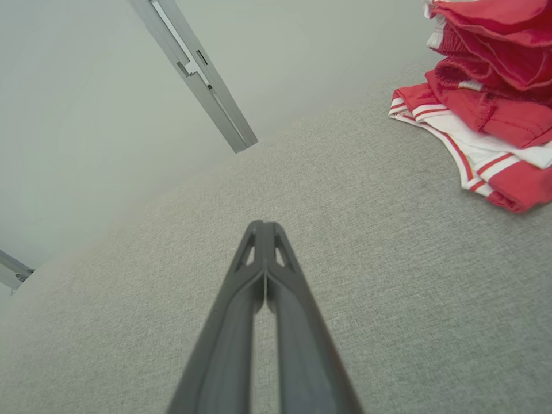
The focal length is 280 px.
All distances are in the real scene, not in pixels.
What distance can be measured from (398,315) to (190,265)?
20.5 cm

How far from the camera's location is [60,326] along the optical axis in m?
0.34

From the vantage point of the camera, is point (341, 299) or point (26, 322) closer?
point (341, 299)

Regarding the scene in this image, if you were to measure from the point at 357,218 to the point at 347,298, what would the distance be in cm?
7.1

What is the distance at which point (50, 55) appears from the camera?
600 millimetres

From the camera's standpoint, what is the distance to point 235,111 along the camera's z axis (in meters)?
0.72

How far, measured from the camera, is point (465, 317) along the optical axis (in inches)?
6.52

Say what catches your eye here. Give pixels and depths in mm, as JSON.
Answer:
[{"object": "garment", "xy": [514, 85], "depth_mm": 200}]

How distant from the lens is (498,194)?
0.19 m

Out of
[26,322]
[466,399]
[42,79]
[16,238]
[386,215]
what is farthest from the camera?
[16,238]

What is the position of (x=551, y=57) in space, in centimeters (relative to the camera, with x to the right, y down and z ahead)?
(17.3, -9.4, 18.1)

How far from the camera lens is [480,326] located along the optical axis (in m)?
0.16

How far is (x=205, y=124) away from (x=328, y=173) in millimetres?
534

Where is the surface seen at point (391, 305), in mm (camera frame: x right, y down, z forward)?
(74, 63, 187)

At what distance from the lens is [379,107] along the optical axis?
35.3cm

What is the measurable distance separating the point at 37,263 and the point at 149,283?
107.2 centimetres

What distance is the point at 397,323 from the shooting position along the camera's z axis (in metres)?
0.18

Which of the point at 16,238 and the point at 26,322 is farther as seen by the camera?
the point at 16,238
